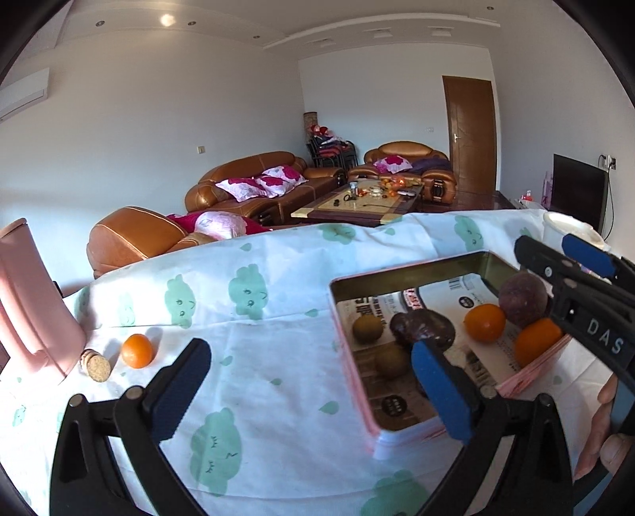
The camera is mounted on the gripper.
(1) Tell me how far into the scene the loose orange seen at column 137, row 350 sits, measured from the camera. Measure in inches. Roughly is fine.
Solution: 8
(2) Does the spot at column 353, row 339 appear closer to the camera than the spot at column 447, row 367 in this picture? Answer yes or no.
Solution: No
(3) What is the distance between the loose orange seen at column 137, row 350 and the spot at column 202, row 158, measured point to point? Measure in inches. Roughly is fine.
Solution: 110
(4) I want to know how far the spot at column 357, row 83 is from the camera. Measure in inches. Roughly is fine.
Solution: 128
(5) Along the viewing direction, how far away is the spot at column 132, row 151? Measure in inches. Roughly is fine.
Solution: 64
(6) More than 42 inches between the camera and the spot at column 202, row 158? Answer yes or no.
Solution: Yes
(7) please estimate depth for the spot at column 495, row 325
Measure in inches. Roughly is fine.
Solution: 6
(8) Please estimate how far the spot at column 370, row 458 lies from the spot at column 357, row 83. Measure in inches. Roughly is fine.
Solution: 185
